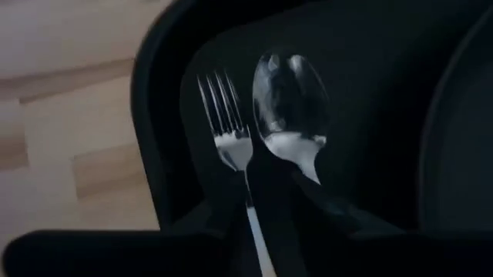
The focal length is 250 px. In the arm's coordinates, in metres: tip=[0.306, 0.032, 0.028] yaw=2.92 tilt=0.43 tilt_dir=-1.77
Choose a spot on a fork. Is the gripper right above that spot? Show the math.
Fork: at (226, 122)
Going straight down, the gripper lands at: (266, 178)
Gap right in the picture ≈ -0.024 m
Gap up in the picture ≈ 0.035 m
Picture right, in the arm's axes = (cos(yaw), sin(yaw)) = (cos(2.92), sin(2.92)) = (-0.976, 0.220)
Picture up, in the arm's axes = (-sin(yaw), cos(yaw)) = (-0.220, -0.976)
Move = gap right · picture right + gap up · picture up = -0.024 · (-0.976, 0.220) + 0.035 · (-0.220, -0.976) = (0.016, -0.039) m
New position = tip + move = (0.306, 0.032) + (0.016, -0.039) = (0.322, -0.007) m
Length of the move = √(0.016² + (-0.039)²) = 0.042 m
Lined up (within 0.02 m)? 0.042 ≥ 0.02, so no
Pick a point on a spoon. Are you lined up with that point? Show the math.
Spoon: at (291, 100)
Going straight down, the gripper lands at: (266, 178)
Gap right in the picture ≈ 0.015 m
Gap up in the picture ≈ 0.046 m
Picture right, in the arm's axes = (cos(yaw), sin(yaw)) = (cos(2.92), sin(2.92)) = (-0.976, 0.220)
Picture up, in the arm's axes = (-sin(yaw), cos(yaw)) = (-0.220, -0.976)
Move = gap right · picture right + gap up · picture up = 0.015 · (-0.976, 0.220) + 0.046 · (-0.220, -0.976) = (-0.025, -0.042) m
New position = tip + move = (0.306, 0.032) + (-0.025, -0.042) = (0.281, -0.010) m
Length of the move = √((-0.025)² + (-0.042)²) = 0.049 m
Lined up (within 0.02 m)? 0.049 ≥ 0.02, so no
